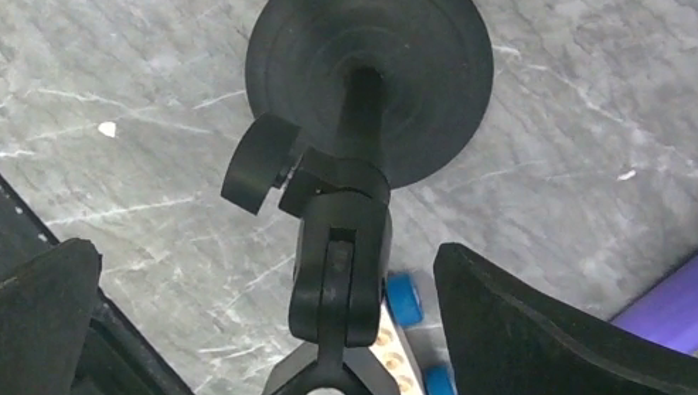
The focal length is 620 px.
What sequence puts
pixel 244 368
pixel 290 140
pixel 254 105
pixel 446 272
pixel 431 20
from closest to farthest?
pixel 446 272 → pixel 290 140 → pixel 431 20 → pixel 254 105 → pixel 244 368

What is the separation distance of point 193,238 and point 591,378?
287 millimetres

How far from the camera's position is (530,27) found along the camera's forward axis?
0.945 feet

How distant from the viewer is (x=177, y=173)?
324 millimetres

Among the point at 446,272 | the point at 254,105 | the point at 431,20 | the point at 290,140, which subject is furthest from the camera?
the point at 254,105

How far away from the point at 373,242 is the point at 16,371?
10.4 cm

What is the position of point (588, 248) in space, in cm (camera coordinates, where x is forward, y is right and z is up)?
(33.2, 12.2, -2.6)

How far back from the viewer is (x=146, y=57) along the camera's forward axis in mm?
299

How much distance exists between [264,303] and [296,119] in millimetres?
117

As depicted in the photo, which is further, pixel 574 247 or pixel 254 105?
pixel 574 247

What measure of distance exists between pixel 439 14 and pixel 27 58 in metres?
0.21

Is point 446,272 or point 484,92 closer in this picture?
point 446,272

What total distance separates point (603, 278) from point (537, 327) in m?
0.27

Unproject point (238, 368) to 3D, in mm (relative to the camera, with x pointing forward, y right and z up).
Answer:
(375, -69, -105)

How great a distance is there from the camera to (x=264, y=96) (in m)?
0.30

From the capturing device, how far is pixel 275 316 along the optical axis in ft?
1.18

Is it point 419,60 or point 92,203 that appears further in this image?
point 92,203

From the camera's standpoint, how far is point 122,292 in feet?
1.17

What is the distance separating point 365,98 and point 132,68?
124 millimetres

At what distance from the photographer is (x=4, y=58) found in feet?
0.99

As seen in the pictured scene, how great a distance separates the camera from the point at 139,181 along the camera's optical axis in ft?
1.07

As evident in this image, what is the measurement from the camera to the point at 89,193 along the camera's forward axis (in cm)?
33.1

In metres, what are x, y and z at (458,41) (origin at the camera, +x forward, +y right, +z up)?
(0.282, 0.048, 0.071)
